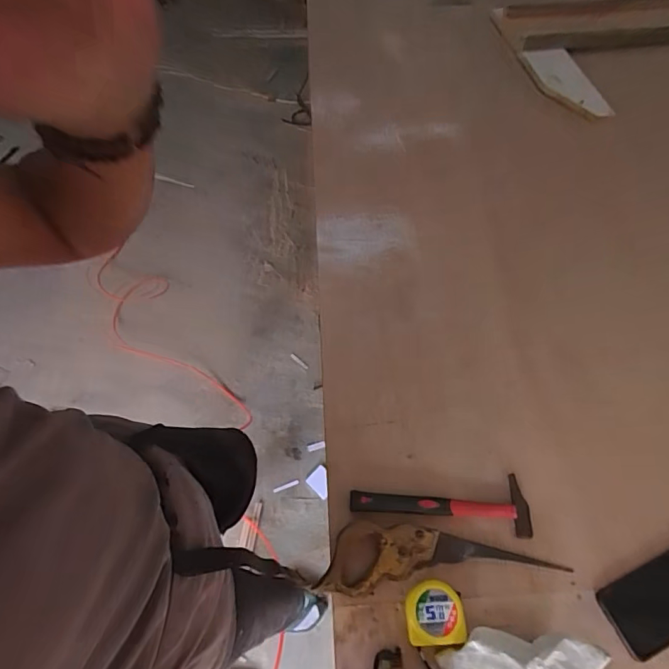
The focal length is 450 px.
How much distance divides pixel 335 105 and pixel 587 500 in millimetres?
1009

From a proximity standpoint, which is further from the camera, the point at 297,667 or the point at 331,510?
the point at 297,667

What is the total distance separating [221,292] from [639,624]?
1.776 metres

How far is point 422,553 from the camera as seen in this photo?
0.572 metres

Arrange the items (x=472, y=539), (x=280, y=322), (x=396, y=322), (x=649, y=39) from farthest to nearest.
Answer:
(x=280, y=322), (x=649, y=39), (x=396, y=322), (x=472, y=539)

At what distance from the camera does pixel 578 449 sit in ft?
2.175

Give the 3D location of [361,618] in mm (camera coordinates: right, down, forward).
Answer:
(33, 355, 559)

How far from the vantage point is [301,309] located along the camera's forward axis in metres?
1.892

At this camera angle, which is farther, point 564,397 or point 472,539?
point 564,397

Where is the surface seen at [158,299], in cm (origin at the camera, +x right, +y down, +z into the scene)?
(-77.8, -15.4, 197.0)

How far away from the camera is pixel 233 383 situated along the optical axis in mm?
1719

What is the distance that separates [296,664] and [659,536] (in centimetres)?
117.6

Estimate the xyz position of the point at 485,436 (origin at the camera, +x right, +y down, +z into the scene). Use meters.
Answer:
(0.228, 0.153, 0.674)

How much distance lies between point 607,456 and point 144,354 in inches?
62.05

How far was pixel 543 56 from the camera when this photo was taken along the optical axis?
1199mm

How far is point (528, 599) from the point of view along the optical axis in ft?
1.853

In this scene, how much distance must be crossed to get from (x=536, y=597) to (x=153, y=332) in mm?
1759

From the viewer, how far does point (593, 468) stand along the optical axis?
64.5 centimetres

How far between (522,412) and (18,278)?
203.4 cm

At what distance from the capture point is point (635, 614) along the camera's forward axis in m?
0.555

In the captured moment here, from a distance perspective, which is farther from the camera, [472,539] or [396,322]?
[396,322]

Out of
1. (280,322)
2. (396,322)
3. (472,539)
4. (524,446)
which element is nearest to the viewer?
(472,539)

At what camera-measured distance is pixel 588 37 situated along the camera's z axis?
4.085 feet
